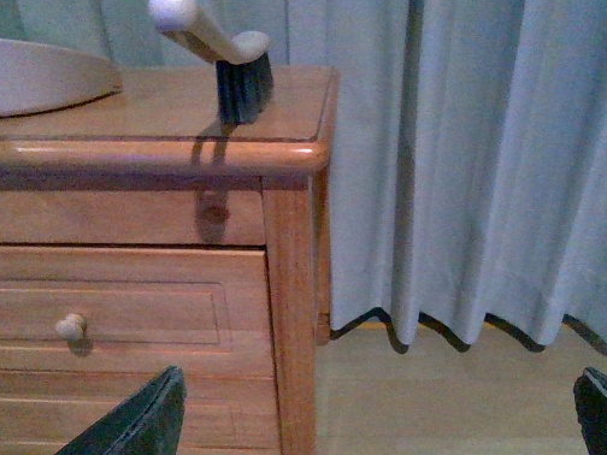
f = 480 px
Prompt: From the tips of the fingers, how far forward along the approach axis is the tan handle at (70, 326)? Answer in a sentence.
Response: In the gripper's forward direction, the gap from the tips to the tan handle at (70, 326) measures 29.4 cm.

Prompt: Looking at the gripper, is the tan handle at (70, 326) off to its left or its right? Answer in a sentence.
Response: With the gripper as reference, the tan handle at (70, 326) sits to the left.

